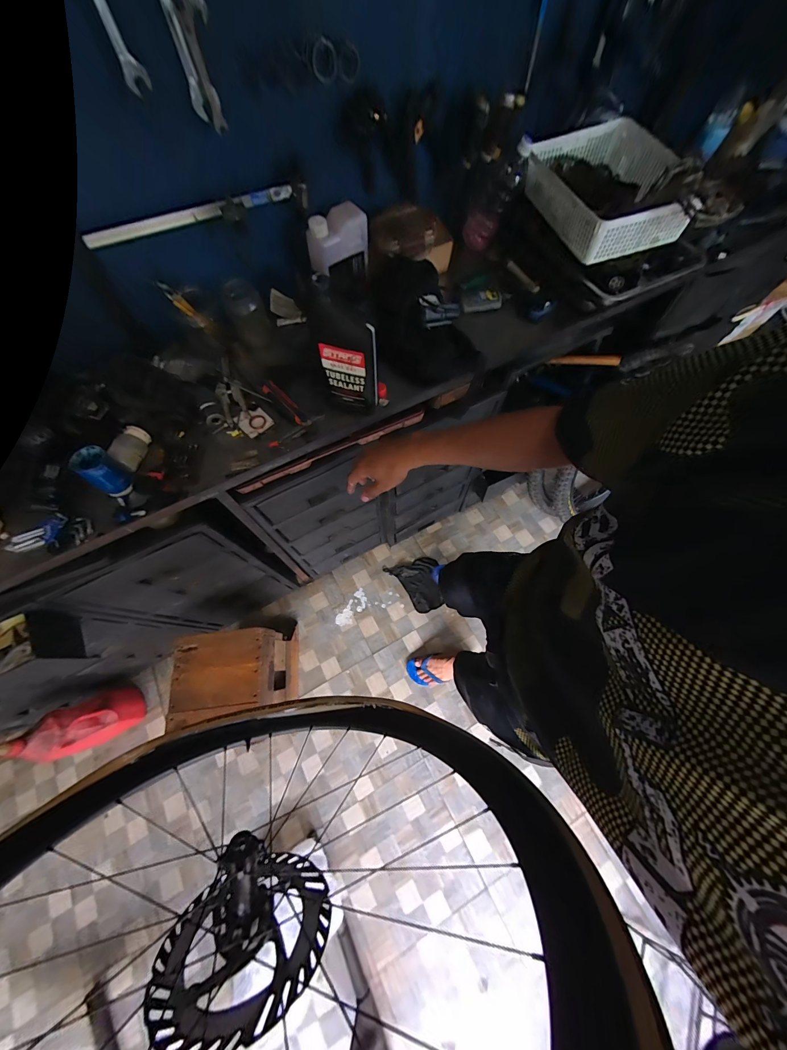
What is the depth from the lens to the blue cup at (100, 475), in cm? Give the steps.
Edge pixels: (76, 451), (128, 495)
Real size across the view ≈ 12.5 cm
Apparent size = √((128 − 76)² + (495 − 451)²) = 68 px
Focal length ≈ 330 px
Depth = focal length × real size / apparent size = 330 × 12.5 / 68 = 60.7 cm
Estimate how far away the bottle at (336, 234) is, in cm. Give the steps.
Edge pixels: (354, 203), (354, 273)
Real size across the view ≈ 15.3 cm
Apparent size = 273 − 203 = 70 px
Depth = focal length × real size / apparent size = 330 × 15.3 / 70 = 72.1 cm
